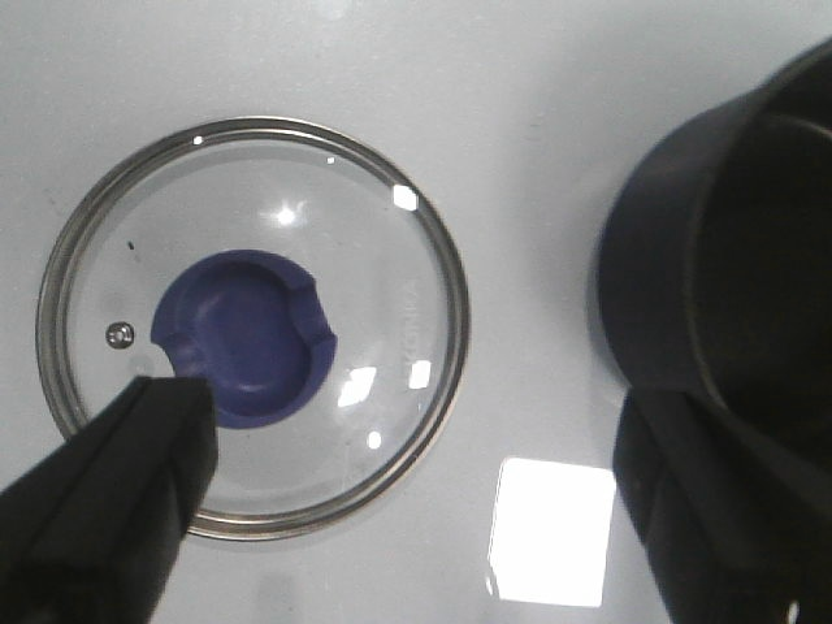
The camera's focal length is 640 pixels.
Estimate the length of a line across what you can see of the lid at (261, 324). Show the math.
Real size ≈ 17.3 cm
Endpoints: (89, 194), (424, 447)
Size in pixels = √((424 − 89)² + (447 − 194)²) = 420 px
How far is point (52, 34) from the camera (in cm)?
26.2
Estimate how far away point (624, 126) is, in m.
0.292
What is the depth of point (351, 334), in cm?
27.7
